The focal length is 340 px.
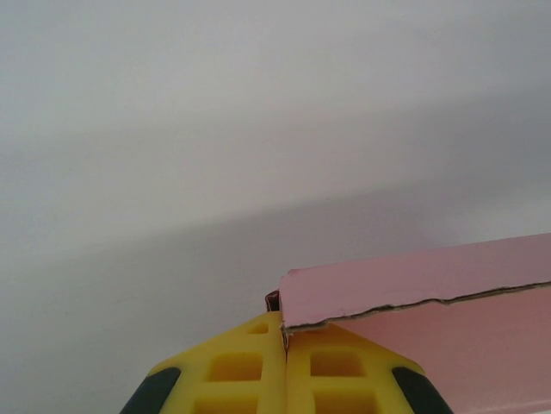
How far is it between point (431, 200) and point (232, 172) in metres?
0.14

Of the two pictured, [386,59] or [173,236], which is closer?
[173,236]

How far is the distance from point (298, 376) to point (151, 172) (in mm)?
192

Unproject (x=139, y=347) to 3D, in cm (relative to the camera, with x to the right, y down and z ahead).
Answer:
(-7.0, 7.4, 17.7)

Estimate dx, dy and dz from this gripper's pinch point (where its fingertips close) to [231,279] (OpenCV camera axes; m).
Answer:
(-0.027, 0.008, 0.107)

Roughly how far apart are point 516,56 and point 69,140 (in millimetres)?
414

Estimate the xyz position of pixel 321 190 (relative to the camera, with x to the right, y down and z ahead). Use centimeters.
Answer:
(3.4, -1.2, 23.6)

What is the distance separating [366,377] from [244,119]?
22.1 cm

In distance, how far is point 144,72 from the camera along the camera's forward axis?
264 millimetres

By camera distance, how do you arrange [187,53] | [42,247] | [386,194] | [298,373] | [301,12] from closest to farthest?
1. [298,373]
2. [42,247]
3. [386,194]
4. [187,53]
5. [301,12]

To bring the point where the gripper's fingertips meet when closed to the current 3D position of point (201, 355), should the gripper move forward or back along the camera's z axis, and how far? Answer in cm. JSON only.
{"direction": "back", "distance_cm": 2.4}

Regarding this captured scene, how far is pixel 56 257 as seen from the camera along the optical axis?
0.629 ft

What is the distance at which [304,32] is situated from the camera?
0.31m

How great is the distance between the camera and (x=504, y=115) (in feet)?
0.97

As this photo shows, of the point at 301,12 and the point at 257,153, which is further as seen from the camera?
the point at 301,12

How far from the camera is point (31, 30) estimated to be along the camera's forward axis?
0.883 ft

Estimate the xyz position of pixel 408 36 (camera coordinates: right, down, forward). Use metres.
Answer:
(0.134, -0.167, 0.330)

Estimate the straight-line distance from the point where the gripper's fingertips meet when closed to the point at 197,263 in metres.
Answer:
0.12

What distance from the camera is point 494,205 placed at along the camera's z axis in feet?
0.82

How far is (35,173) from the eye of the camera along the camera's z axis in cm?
21.3

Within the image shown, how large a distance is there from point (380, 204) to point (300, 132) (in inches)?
3.17

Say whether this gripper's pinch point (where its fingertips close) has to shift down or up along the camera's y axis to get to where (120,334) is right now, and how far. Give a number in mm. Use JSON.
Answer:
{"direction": "down", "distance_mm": 33}

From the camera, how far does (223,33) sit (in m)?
0.30

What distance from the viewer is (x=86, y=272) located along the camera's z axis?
0.624 ft

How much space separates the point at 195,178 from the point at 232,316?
3.66 inches

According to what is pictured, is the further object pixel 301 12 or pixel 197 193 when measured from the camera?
pixel 301 12

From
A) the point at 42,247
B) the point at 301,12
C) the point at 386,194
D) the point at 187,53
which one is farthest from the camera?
the point at 301,12
